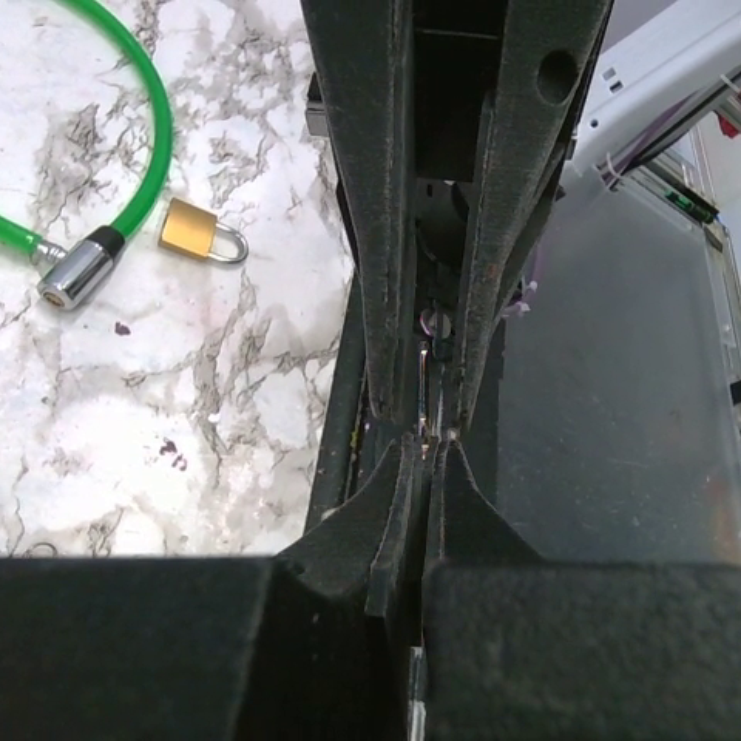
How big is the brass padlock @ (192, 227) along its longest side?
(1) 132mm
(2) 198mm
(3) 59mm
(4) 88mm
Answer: 3
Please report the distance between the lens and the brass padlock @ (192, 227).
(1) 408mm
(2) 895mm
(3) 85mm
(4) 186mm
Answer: 1
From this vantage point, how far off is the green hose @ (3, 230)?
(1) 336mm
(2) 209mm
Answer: 1
